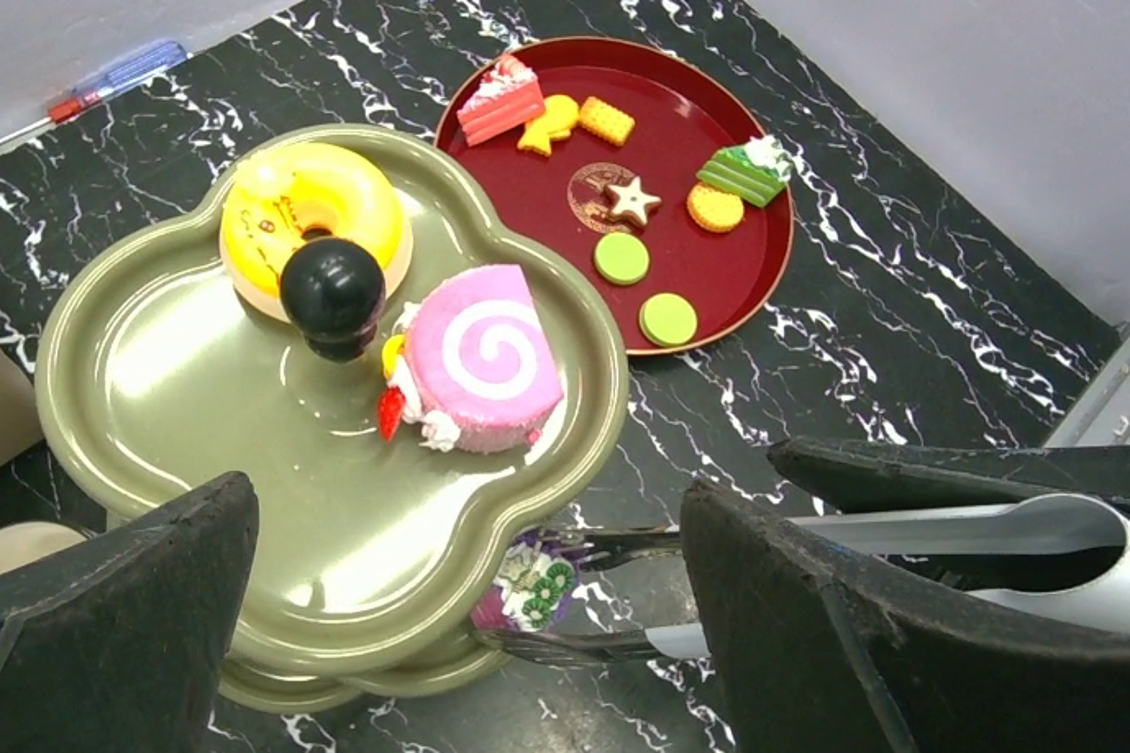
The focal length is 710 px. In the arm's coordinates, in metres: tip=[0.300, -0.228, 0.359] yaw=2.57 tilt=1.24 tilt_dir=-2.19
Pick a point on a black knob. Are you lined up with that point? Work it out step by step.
Black knob: pixel (333, 278)
Where the gripper would land, going straight down: (425, 552)
Error right in the image ~ -0.032 m
Error up in the image ~ 0.061 m
Image right, in the arm's axes = (cos(yaw), sin(yaw)) = (cos(2.57), sin(2.57)) = (-0.841, 0.541)
Image up, in the arm's axes = (-sin(yaw), cos(yaw)) = (-0.541, -0.841)
Move = error right * image right + error up * image up = -0.032 * (-0.841, 0.541) + 0.061 * (-0.541, -0.841) = (-0.006, -0.069) m
New position = tip + move = (0.300, -0.228) + (-0.006, -0.069) = (0.294, -0.297) m
Distance to move = sqrt((-0.006)**2 + (-0.069)**2) = 0.069 m
Lined up (within 0.02 m)? 0.069 >= 0.02, so no
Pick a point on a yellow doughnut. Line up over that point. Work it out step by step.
Yellow doughnut: pixel (309, 187)
Where the gripper would land, going straight down: (425, 552)
Error right in the image ~ -0.046 m
Error up in the image ~ 0.121 m
Image right, in the arm's axes = (cos(yaw), sin(yaw)) = (cos(2.57), sin(2.57)) = (-0.841, 0.541)
Image up, in the arm's axes = (-sin(yaw), cos(yaw)) = (-0.541, -0.841)
Move = error right * image right + error up * image up = -0.046 * (-0.841, 0.541) + 0.121 * (-0.541, -0.841) = (-0.027, -0.127) m
New position = tip + move = (0.300, -0.228) + (-0.027, -0.127) = (0.273, -0.355) m
Distance to move = sqrt((-0.027)**2 + (-0.127)**2) = 0.130 m
Already lined up (within 0.02 m)? 0.130 >= 0.02, so no
